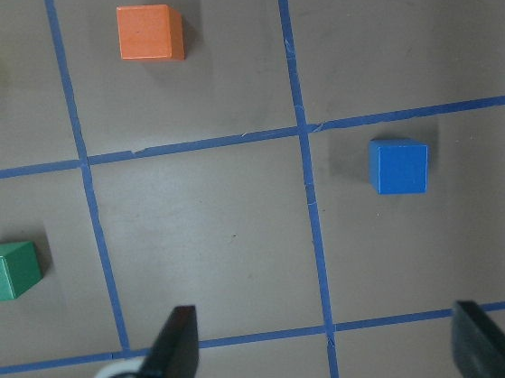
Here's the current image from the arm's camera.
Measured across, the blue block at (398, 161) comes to 2.3 in.
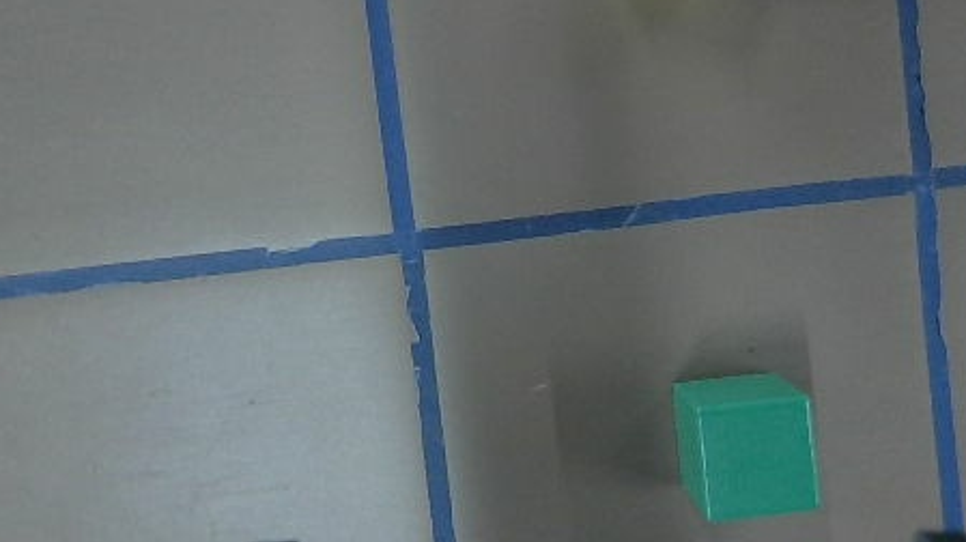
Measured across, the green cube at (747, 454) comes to 2.3 in.
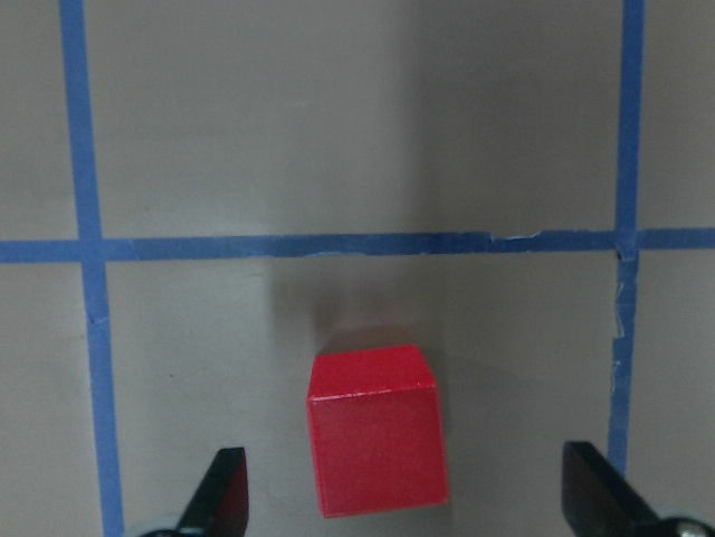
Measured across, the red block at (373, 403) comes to 1.9 in.
